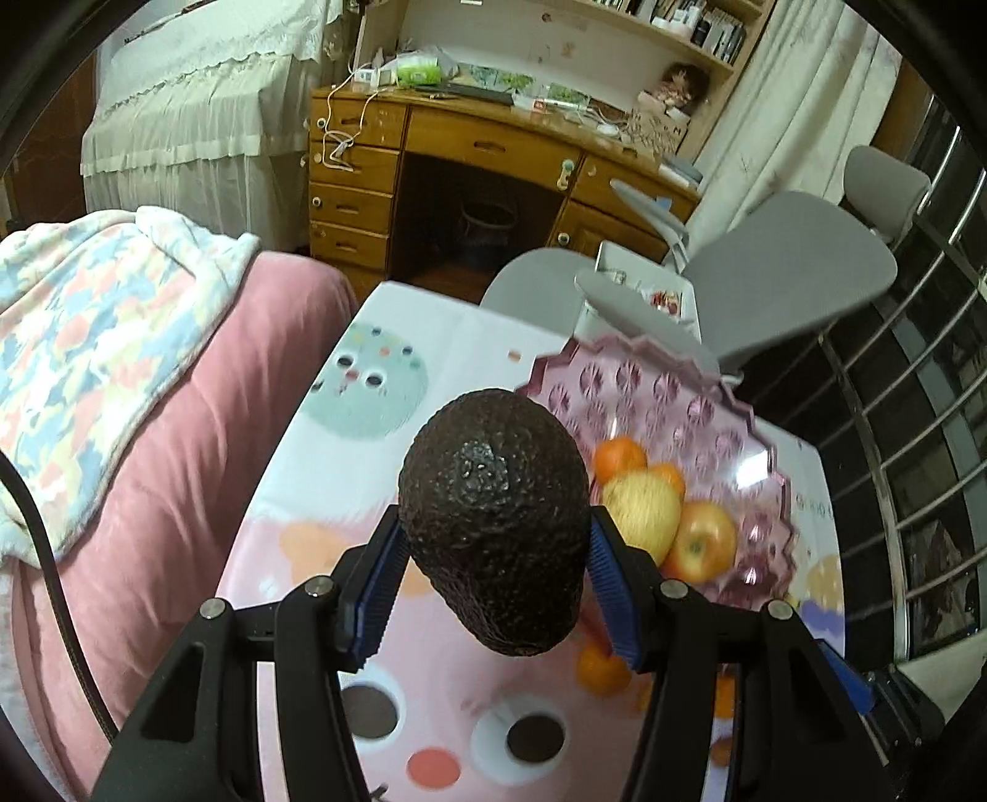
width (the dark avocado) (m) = 0.050
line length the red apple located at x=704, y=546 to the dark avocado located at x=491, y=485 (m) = 0.227
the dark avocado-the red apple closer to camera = dark avocado
